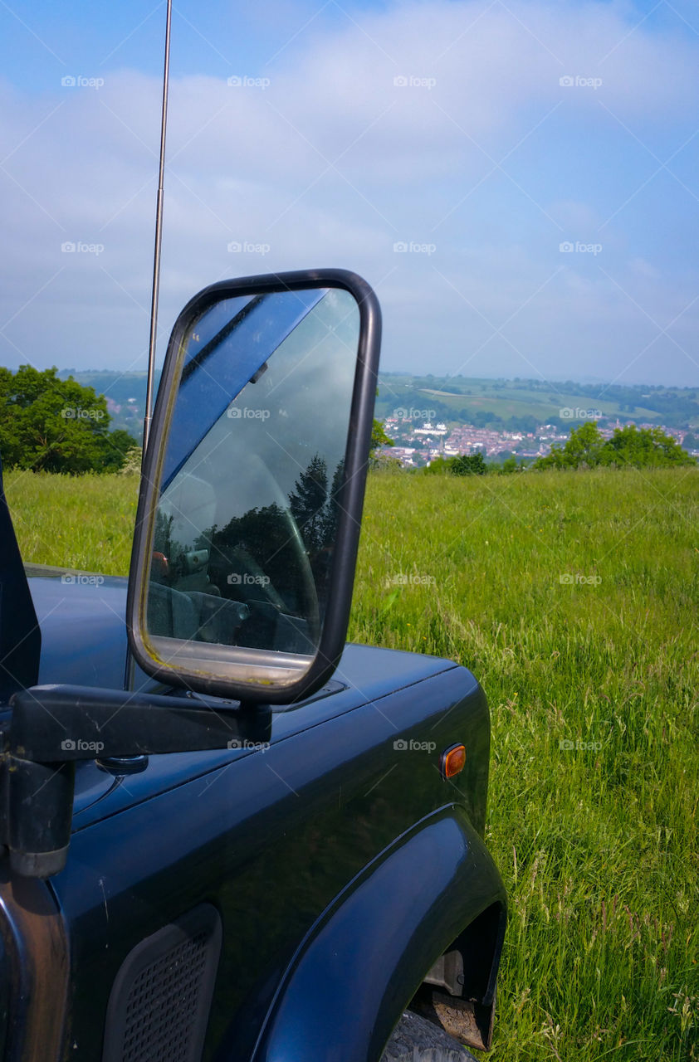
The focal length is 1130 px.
From the camera, how far is the mirror glass, in cm?
The depth of the mirror glass is 69.9 centimeters.
need distance the black mirror frame at column 346, row 492 to the mirror glass at column 253, row 482
In cm, please.
The 3D distance between the black mirror frame at column 346, row 492 and the mirror glass at column 253, row 482 comes to 11.1 centimeters.
Give me the direct distance from point column 309, row 582 to point column 172, row 824. In cm, please.
The actual distance between point column 309, row 582 and point column 172, row 824 is close to 15.6 centimeters.
